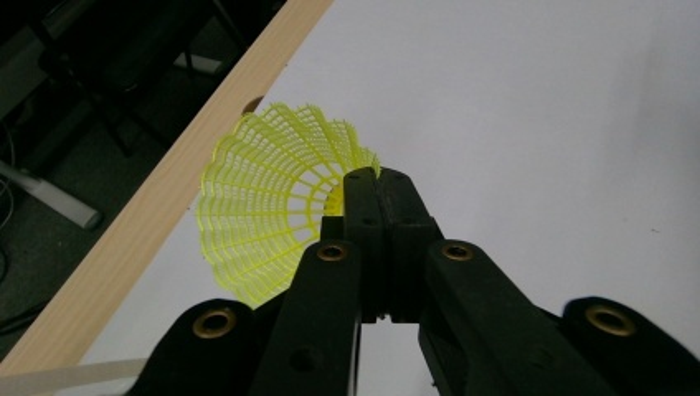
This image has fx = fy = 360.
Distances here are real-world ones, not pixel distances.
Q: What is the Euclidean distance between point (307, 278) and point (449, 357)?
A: ~3.2 centimetres
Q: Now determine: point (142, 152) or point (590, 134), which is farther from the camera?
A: Point (142, 152)
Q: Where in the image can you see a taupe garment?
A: I don't see the taupe garment anywhere in the frame.
